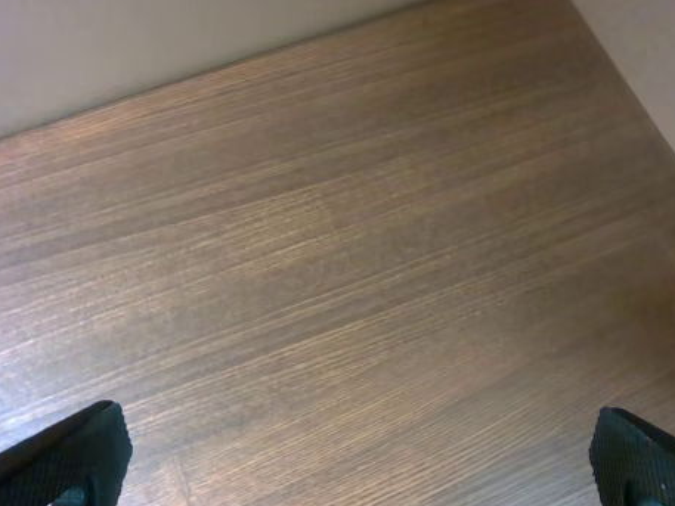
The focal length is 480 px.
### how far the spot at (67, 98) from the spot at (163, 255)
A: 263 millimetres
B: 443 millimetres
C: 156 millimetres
C: 156 millimetres

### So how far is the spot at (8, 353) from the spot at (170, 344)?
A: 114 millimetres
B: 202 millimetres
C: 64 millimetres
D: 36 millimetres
A: 114 millimetres

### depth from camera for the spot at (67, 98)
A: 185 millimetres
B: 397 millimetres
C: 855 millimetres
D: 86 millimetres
B: 397 millimetres

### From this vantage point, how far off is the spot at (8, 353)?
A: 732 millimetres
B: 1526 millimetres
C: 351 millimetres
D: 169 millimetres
C: 351 millimetres

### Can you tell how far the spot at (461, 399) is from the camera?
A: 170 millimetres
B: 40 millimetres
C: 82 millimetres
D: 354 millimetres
D: 354 millimetres

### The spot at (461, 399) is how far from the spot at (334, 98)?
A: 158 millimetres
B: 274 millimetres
B: 274 millimetres

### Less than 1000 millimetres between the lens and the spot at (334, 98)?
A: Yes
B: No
A: Yes

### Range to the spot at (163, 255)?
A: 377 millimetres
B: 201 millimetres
A: 377 millimetres

